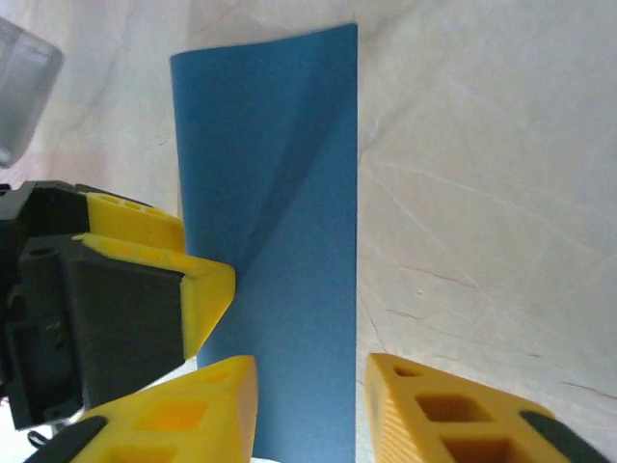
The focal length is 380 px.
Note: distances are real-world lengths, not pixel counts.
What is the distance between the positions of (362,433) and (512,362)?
0.071 m

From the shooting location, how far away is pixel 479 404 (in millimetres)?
66

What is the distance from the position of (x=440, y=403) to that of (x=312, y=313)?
8.8 centimetres

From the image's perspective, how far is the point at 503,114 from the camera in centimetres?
10.0

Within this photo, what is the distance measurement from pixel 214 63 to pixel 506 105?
0.126 meters

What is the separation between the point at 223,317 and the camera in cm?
18.2

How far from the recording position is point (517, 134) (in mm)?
99

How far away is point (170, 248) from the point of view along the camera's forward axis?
203 mm

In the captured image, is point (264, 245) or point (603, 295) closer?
point (603, 295)

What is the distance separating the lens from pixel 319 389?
0.161 m

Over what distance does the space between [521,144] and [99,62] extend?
0.273 m

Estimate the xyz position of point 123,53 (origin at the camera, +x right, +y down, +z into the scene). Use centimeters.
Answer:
(-11.3, -11.2, 23.5)

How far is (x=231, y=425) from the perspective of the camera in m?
0.064

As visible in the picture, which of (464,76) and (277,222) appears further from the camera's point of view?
(277,222)

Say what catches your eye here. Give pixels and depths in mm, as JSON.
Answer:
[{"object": "paper", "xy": [289, 194], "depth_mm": 154}]

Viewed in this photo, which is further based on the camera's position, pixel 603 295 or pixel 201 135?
pixel 201 135

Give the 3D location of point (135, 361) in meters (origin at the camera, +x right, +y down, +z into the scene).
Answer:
(-0.059, 0.045, 0.131)

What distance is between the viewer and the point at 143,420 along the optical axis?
0.064m
